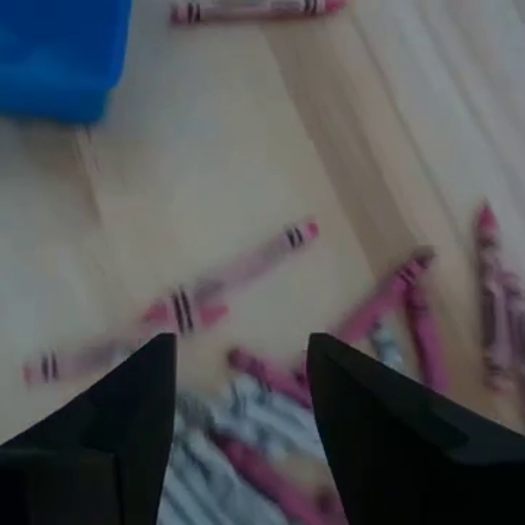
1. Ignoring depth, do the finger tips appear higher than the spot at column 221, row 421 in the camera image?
Yes.
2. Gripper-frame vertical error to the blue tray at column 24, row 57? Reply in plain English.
Move 7 cm up.
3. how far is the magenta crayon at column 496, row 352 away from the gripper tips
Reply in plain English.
It measures 17 cm.
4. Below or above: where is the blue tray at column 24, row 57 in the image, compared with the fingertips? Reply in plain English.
In the image, the blue tray at column 24, row 57 is above the fingertips.
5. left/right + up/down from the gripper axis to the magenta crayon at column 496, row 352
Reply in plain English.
You'd move 13 cm right and 6 cm down.
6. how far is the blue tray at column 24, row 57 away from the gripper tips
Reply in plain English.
It measures 13 cm.
